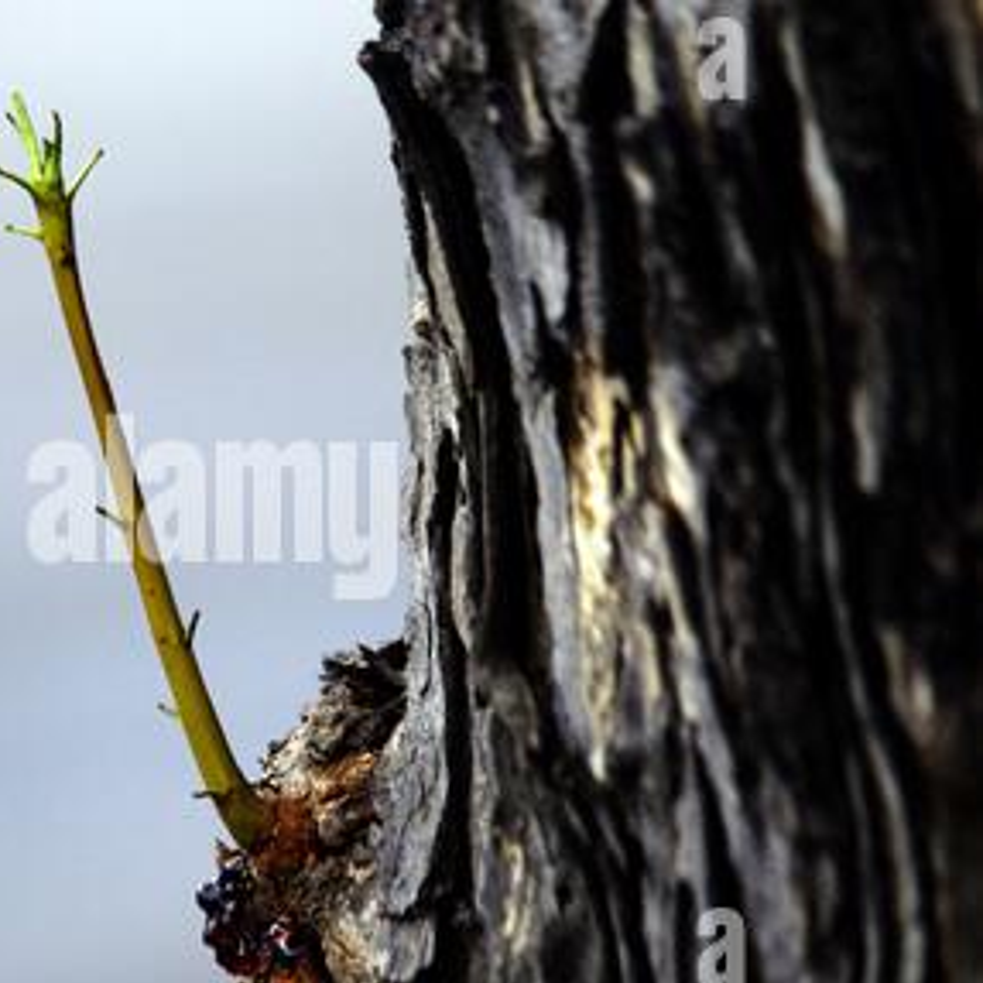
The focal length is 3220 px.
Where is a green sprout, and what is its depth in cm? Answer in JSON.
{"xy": [128, 491], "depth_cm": 48.6}
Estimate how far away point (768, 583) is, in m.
0.384
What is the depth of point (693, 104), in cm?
38.0
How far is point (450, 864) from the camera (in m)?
0.456
